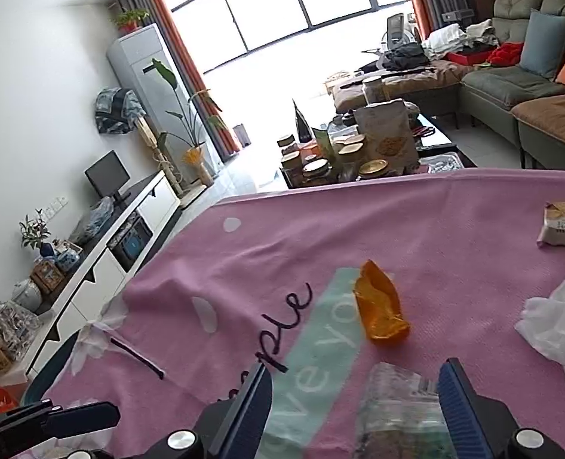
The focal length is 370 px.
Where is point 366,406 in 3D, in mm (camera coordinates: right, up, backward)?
(35, -77, -143)

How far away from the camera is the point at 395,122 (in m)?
1.007

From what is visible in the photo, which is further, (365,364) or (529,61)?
(529,61)

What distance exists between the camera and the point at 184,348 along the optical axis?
0.274 m

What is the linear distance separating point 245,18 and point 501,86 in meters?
3.662

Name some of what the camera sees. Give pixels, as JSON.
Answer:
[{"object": "clear plastic wrapper", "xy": [399, 428]}]

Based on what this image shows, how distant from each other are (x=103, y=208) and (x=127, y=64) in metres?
1.495

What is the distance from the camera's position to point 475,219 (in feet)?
0.817

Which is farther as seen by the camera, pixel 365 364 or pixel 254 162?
pixel 254 162

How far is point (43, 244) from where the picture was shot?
1.835m

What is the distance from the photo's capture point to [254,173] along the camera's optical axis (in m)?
3.034

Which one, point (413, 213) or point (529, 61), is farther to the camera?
point (529, 61)

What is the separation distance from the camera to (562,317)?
13.0 cm

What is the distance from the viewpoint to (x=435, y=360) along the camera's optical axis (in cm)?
17.1

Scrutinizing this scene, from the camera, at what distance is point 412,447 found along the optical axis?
119 mm

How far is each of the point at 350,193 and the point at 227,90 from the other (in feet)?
14.905

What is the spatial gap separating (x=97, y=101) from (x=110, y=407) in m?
3.200

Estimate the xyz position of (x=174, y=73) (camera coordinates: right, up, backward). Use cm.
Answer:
(-104.9, 145.3, -310.7)
